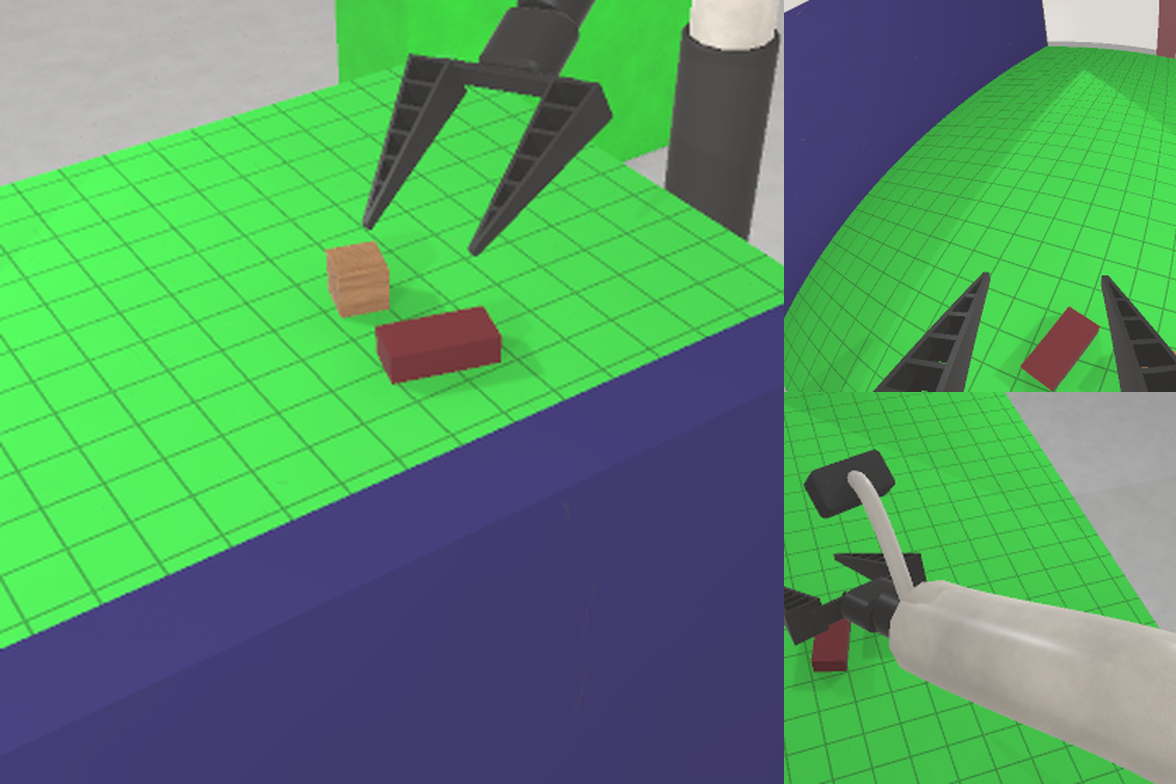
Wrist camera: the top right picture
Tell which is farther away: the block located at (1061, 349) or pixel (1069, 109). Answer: Pixel (1069, 109)
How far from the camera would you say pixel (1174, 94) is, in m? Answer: 0.520 metres
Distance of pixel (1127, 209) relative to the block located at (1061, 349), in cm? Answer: 20.9 centimetres
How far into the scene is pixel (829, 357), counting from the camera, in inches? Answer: 11.6 inches
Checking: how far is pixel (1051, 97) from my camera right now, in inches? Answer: 24.1 inches
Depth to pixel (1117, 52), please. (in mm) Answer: 834 millimetres
